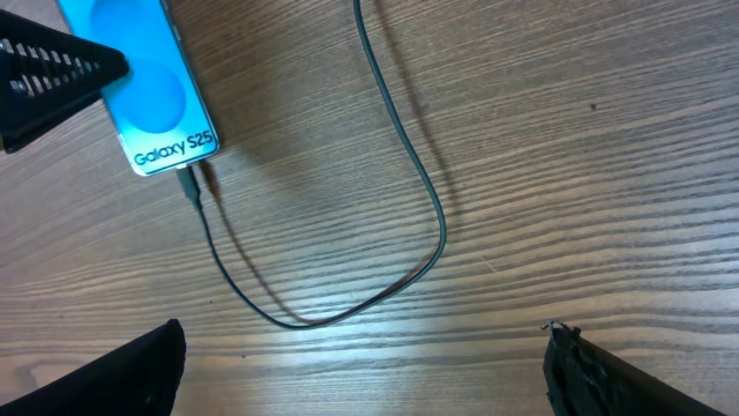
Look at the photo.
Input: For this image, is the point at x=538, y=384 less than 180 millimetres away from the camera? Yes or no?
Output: No.
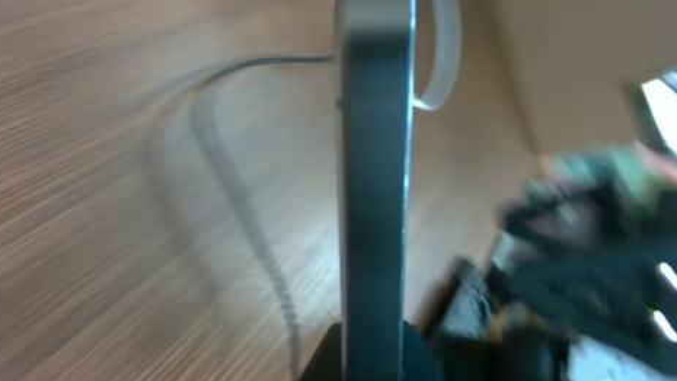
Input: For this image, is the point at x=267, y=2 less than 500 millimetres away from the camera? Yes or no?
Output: Yes.
